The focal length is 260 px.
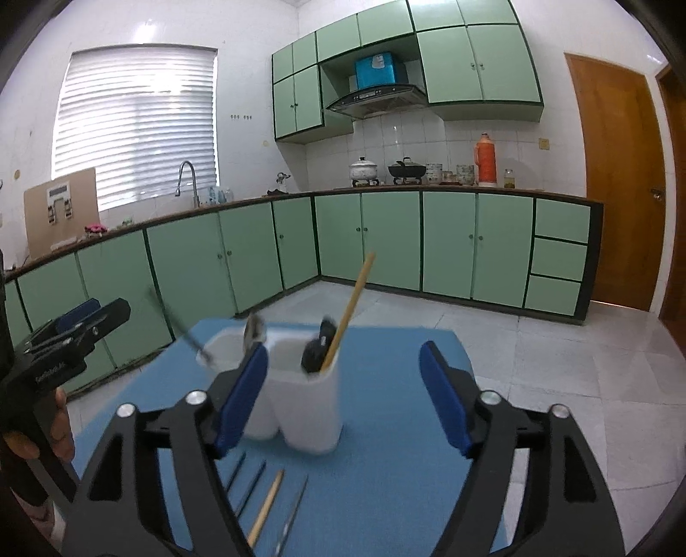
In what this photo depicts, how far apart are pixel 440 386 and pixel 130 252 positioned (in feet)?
4.993

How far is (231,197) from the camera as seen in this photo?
78.21 inches

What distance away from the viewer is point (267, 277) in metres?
1.845

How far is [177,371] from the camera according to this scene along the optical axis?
0.389 m

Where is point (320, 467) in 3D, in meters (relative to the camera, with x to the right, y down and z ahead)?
(-0.027, 0.202, 0.233)

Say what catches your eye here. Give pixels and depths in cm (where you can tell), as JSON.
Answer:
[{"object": "desk", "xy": [395, 450], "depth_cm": 24.8}, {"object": "white two-compartment holder", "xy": [300, 399], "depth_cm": 22.2}, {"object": "wooden chopstick", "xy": [350, 311]}]

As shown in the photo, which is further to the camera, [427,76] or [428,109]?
[428,109]

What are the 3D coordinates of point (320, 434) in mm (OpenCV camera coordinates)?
(-26, 163, 246)

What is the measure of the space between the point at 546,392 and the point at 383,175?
2079 millimetres

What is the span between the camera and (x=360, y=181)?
6.672 feet

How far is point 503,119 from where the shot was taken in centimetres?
144.2

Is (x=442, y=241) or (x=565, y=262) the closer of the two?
(x=565, y=262)

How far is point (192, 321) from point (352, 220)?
4.361 feet

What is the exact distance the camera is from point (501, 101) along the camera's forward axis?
1110 millimetres

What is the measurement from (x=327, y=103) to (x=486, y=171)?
4.755ft

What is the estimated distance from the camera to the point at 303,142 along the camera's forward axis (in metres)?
2.478

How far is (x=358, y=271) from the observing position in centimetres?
207.7

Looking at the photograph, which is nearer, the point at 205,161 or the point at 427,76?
the point at 427,76
